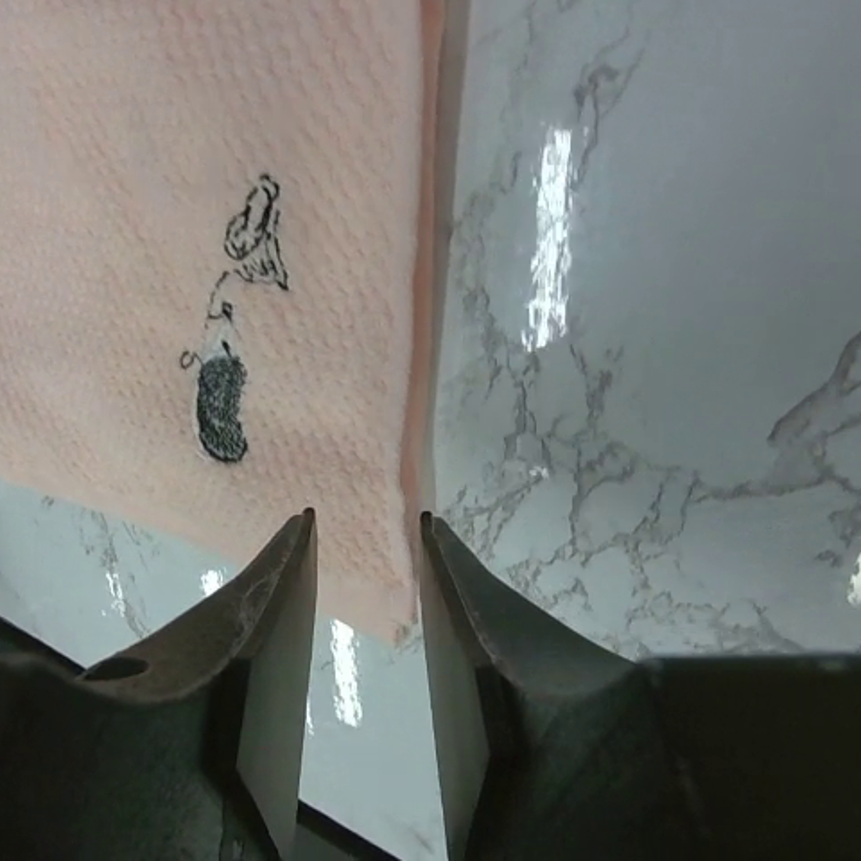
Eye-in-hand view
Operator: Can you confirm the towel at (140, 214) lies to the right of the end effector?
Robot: No
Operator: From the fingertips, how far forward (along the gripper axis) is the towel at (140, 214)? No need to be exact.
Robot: About 4 inches
